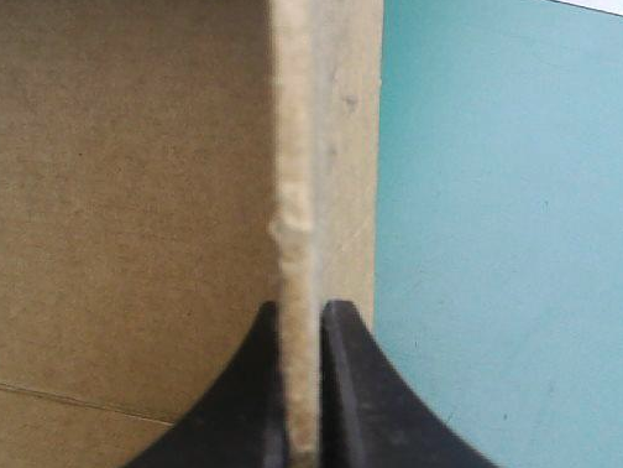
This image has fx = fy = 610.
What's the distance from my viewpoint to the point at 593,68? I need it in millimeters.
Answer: about 534 mm
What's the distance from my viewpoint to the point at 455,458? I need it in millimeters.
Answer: about 72 mm
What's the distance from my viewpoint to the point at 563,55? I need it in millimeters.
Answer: about 543 mm
